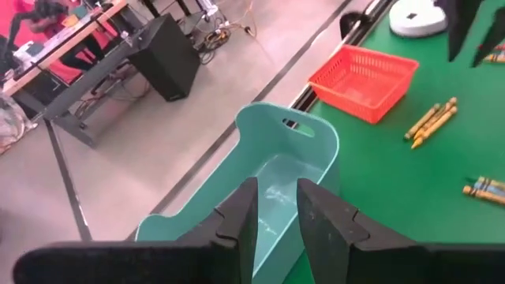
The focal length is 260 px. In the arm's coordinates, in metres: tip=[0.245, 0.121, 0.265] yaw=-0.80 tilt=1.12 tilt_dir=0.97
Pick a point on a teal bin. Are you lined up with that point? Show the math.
Teal bin: at (279, 154)
Going straight down, the gripper lands: below the picture
Error right in the picture ≈ -0.069 m
Error up in the picture ≈ 0.237 m
Picture right, in the arm's axes = (cos(yaw), sin(yaw)) = (cos(-0.80), sin(-0.80)) = (0.697, -0.717)
Picture up, in the arm's axes = (-sin(yaw), cos(yaw)) = (0.717, 0.697)
Move = error right × picture right + error up × picture up = -0.069 × (0.697, -0.717) + 0.237 × (0.717, 0.697) = (0.122, 0.215) m
Goal = tip + move = (0.245, 0.121) + (0.122, 0.215) = (0.367, 0.336) m
Distance to move = √(0.122² + 0.215²) = 0.247 m
Lined up (within 0.02 m)? 0.247 ≥ 0.02, so no
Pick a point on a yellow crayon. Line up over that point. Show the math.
Yellow crayon: at (453, 110)
Going straight down, the gripper lands: below the picture
Error right in the picture ≈ 0.206 m
Error up in the picture ≈ 0.232 m
Picture right, in the arm's axes = (cos(yaw), sin(yaw)) = (cos(-0.80), sin(-0.80)) = (0.697, -0.717)
Picture up, in the arm's axes = (-sin(yaw), cos(yaw)) = (0.717, 0.697)
Move = error right × picture right + error up × picture up = 0.206 × (0.697, -0.717) + 0.232 × (0.717, 0.697) = (0.310, 0.014) m
Goal = tip + move = (0.245, 0.121) + (0.310, 0.014) = (0.555, 0.135) m
Distance to move = √(0.310² + 0.014²) = 0.310 m
Lined up already (within 0.02 m)? 0.310 ≥ 0.02, so no
